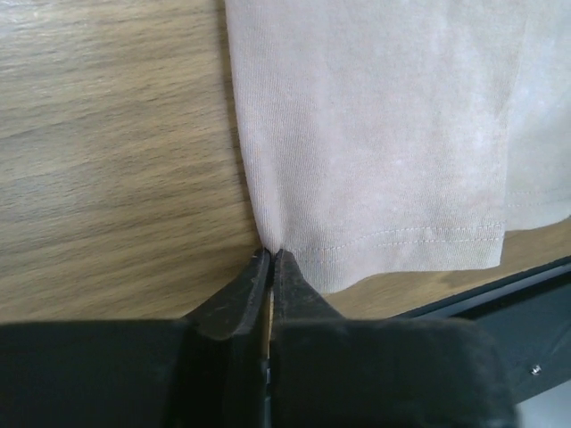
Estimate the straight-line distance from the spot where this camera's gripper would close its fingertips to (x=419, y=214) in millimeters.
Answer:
70

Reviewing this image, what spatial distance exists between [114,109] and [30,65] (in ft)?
0.075

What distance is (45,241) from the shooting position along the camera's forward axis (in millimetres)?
119

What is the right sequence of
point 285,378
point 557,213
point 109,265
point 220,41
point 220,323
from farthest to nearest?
1. point 557,213
2. point 109,265
3. point 220,41
4. point 220,323
5. point 285,378

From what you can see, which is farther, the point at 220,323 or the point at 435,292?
the point at 435,292

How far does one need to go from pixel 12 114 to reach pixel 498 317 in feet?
0.901

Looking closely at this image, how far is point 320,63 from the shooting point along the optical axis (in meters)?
0.120

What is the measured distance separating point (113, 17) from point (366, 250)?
0.416 feet

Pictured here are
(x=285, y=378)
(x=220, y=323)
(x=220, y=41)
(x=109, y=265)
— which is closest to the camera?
(x=285, y=378)

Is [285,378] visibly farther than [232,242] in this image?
No

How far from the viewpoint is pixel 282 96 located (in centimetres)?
12.1

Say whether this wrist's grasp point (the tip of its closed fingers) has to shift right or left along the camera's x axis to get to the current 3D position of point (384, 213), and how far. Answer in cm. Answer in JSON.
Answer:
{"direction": "right", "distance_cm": 4.9}

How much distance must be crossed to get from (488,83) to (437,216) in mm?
60

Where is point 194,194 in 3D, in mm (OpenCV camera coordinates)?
(-34, -9, 129)

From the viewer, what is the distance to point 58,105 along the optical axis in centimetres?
10.3

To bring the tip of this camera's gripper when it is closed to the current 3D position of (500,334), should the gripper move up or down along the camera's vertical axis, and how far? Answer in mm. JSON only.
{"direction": "down", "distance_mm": 65}

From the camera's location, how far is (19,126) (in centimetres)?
10.2

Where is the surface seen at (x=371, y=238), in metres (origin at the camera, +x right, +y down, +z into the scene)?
(0.038, 0.009, 0.158)

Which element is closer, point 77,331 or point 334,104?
point 77,331

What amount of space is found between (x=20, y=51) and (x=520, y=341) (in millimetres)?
320

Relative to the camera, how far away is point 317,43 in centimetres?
11.7

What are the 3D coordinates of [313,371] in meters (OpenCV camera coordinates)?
(0.002, 0.013, 0.031)

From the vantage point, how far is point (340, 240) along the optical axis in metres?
0.151

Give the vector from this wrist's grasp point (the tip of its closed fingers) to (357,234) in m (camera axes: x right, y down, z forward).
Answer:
(0.036, -0.010, 0.005)

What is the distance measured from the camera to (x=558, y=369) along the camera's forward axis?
290 millimetres

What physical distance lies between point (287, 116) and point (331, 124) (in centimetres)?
1.8

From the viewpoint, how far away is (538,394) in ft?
0.984
